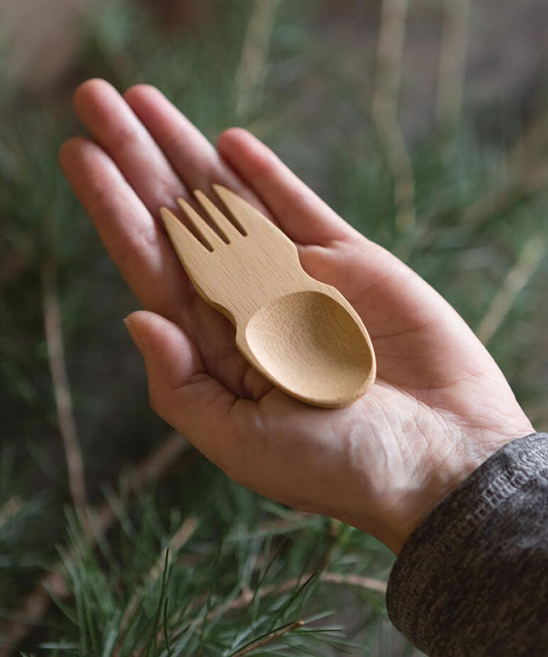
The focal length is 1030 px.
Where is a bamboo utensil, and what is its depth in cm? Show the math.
Position in the image: (274, 301)
Endpoints: (181, 199), (358, 396)
Size in pixels = √((358 - 181)² + (396 - 199)²) = 265 px
Real size ≈ 8.8 cm
Distance from the camera = focal length · real size / size in pixels = 1030 · 8.8 / 265 = 34.2 cm
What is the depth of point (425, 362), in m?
0.34
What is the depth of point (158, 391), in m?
0.33
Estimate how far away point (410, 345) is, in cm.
34.5
